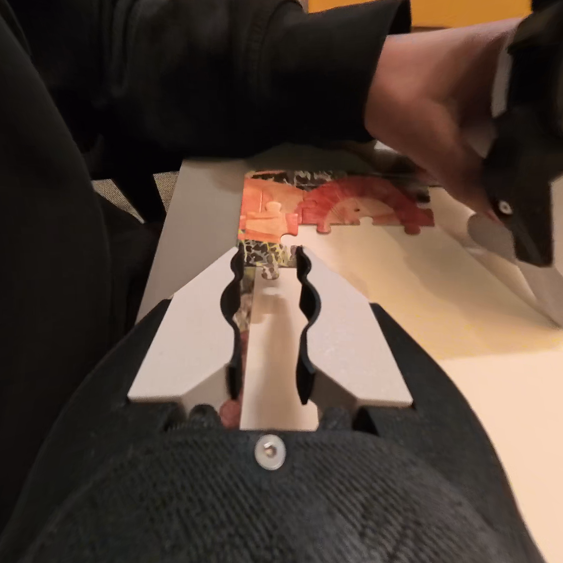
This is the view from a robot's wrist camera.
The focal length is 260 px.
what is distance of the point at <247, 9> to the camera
~15.9 centimeters.
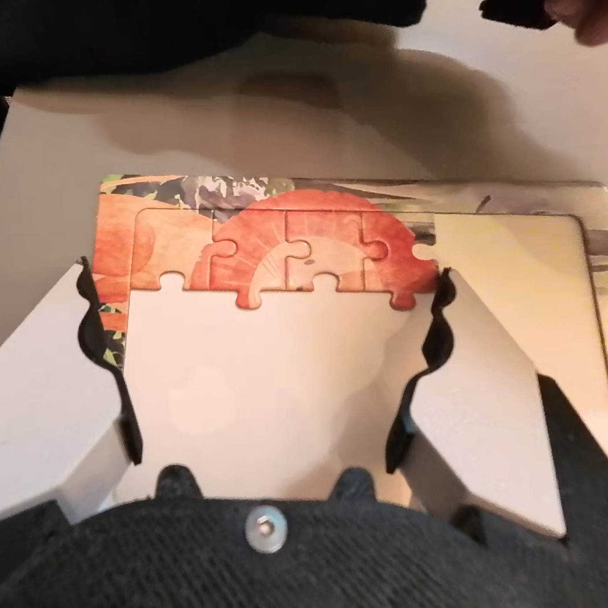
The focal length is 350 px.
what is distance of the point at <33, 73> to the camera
~13.9 centimeters.
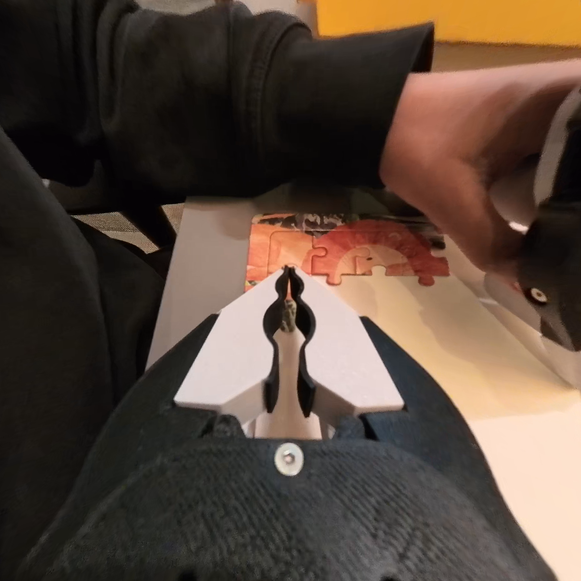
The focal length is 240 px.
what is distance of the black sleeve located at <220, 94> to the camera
~15.3 centimeters.
